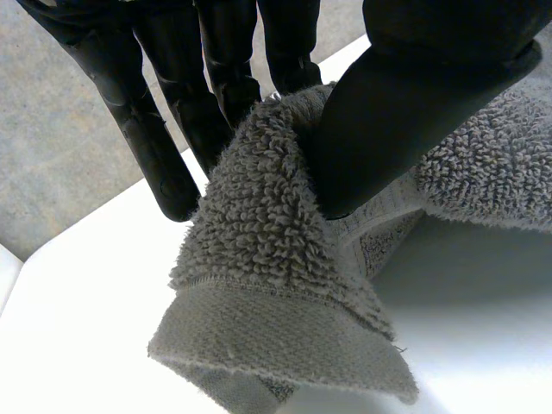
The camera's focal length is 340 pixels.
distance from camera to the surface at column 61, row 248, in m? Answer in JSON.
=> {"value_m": 0.602}
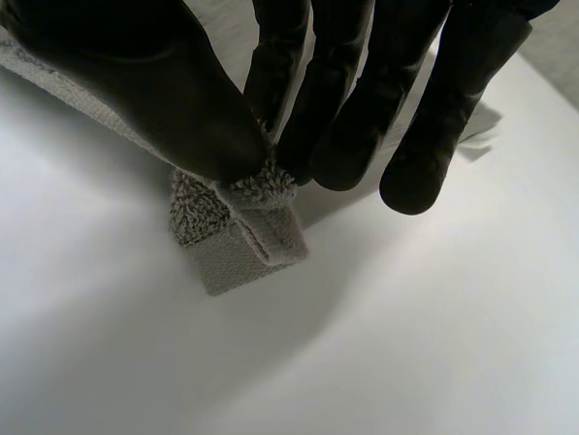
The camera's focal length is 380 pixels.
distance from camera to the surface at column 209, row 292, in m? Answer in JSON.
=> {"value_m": 0.145}
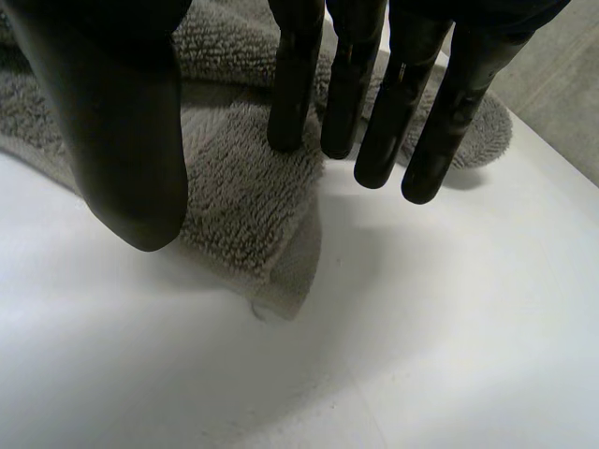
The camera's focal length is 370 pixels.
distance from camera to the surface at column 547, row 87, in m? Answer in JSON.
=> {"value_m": 0.544}
